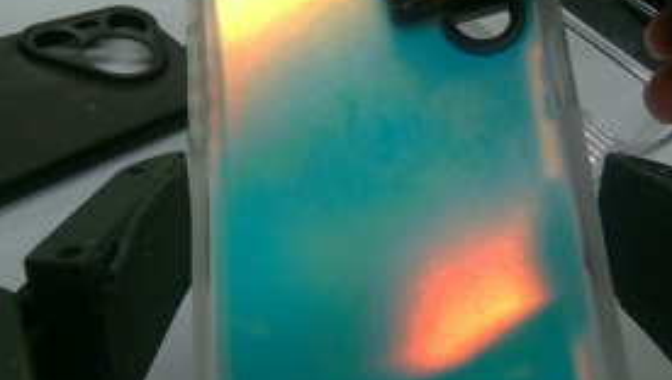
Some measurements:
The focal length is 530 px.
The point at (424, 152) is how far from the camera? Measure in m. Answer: 0.087 meters, roughly.
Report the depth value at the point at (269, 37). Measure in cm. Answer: I'd estimate 9.2 centimeters.
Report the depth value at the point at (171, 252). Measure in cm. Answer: Looks like 8.7 centimeters.
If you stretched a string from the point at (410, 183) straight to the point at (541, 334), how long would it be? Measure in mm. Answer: About 30 millimeters.
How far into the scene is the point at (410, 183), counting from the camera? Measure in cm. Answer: Approximately 8.6 centimeters.
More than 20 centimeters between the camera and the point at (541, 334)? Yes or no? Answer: No.
